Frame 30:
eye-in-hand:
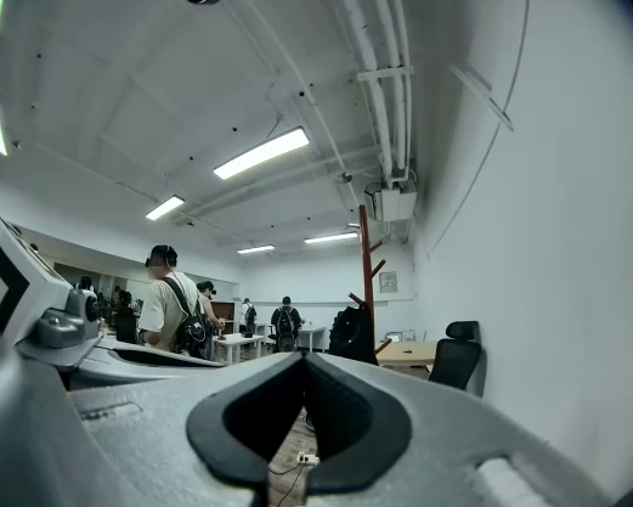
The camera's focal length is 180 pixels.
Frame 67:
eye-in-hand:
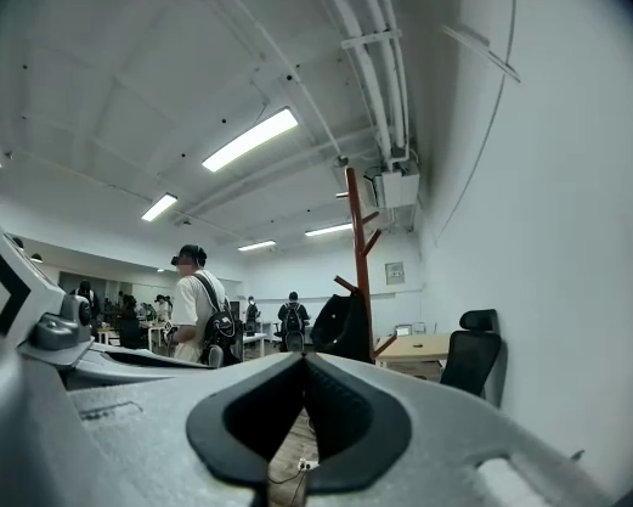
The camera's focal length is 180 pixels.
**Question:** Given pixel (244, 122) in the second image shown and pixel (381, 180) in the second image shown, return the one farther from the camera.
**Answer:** pixel (381, 180) in the second image shown

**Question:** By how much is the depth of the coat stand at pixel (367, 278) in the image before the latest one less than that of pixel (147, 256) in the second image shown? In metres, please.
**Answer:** 2.98

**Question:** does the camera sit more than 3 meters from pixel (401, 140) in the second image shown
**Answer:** no

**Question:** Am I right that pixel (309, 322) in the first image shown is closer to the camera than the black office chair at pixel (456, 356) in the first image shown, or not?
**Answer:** no

